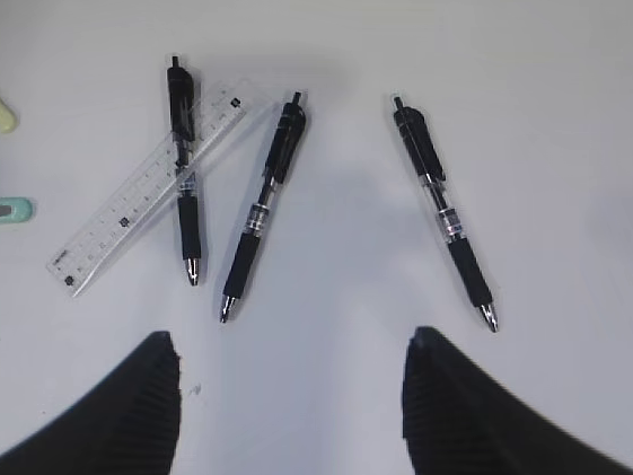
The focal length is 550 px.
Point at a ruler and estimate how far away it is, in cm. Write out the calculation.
Pixel: (150, 187)
Edge pixels: (58, 278), (249, 85)
Size in the image = √((249 - 58)² + (278 - 85)²) = 272 px
Real size ≈ 17.0 cm
Distance = focal length × real size / size in the image = 550 × 17.0 / 272 = 34.4 cm
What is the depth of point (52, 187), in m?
0.357
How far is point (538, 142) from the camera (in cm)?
32.7
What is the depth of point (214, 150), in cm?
34.9
